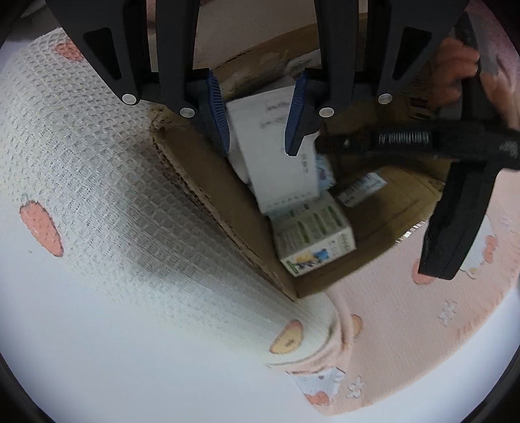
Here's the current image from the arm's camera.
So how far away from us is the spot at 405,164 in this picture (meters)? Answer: 0.269 m
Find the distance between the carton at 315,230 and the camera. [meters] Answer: 0.214 m
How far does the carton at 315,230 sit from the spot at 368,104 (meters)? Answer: 0.228 m
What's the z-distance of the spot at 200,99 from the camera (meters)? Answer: 0.073 m
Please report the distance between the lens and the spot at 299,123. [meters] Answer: 0.089 m
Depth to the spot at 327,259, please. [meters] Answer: 0.220 m
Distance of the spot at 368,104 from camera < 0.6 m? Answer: Yes
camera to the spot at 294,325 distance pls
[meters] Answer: 0.211 m
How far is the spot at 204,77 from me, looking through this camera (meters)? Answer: 0.064 m
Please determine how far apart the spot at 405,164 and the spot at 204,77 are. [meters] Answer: 0.335 m
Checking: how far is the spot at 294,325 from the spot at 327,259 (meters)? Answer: 0.091 m
